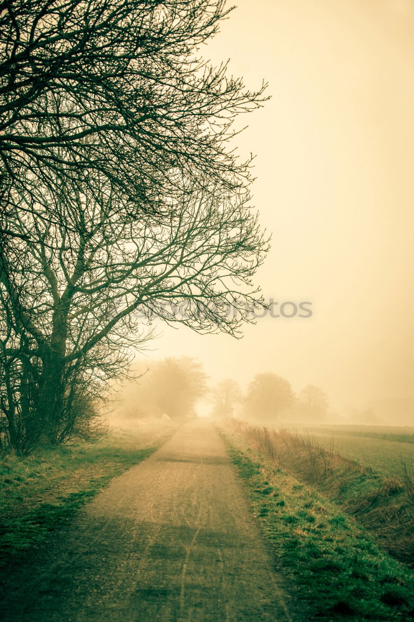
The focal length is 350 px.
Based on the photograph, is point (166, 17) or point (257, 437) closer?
point (166, 17)

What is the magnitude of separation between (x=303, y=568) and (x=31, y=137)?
6.39m

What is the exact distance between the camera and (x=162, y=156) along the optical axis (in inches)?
193

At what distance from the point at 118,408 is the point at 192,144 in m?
46.6

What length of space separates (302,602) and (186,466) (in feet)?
25.5

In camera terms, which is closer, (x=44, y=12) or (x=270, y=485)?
(x=44, y=12)

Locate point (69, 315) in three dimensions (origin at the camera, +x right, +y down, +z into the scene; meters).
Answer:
(-4.67, 0.16, 11.75)

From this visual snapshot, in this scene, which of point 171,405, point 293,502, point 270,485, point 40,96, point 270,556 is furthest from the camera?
point 171,405

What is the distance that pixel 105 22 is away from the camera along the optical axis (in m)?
3.98

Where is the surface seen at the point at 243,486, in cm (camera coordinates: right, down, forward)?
(91, 438, 864)

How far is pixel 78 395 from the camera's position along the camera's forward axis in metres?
12.8

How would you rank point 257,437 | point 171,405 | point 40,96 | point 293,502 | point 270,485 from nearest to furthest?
point 40,96 < point 293,502 < point 270,485 < point 257,437 < point 171,405

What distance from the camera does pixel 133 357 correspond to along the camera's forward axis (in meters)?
13.0

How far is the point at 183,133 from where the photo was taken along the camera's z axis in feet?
16.1

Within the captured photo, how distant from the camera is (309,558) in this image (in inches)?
173

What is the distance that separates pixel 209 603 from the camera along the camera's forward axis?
123 inches

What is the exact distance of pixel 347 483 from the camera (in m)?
10.0

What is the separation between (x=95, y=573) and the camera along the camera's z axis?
11.5 ft

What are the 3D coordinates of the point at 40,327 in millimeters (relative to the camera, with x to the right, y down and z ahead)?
(-5355, 529, 11070)

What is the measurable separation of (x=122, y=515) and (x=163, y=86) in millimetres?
6468

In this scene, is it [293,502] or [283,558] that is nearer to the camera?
[283,558]

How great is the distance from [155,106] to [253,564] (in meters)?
5.76

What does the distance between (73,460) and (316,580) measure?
888cm
